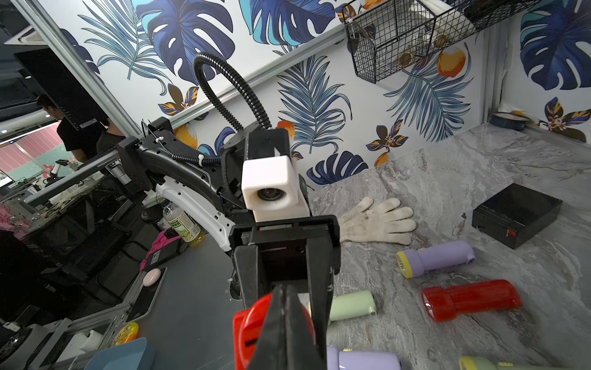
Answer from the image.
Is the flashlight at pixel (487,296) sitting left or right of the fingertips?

Right

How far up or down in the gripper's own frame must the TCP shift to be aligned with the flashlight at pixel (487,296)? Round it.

Down by 0.20 meters

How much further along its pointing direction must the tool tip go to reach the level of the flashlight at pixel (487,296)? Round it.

0.15 meters

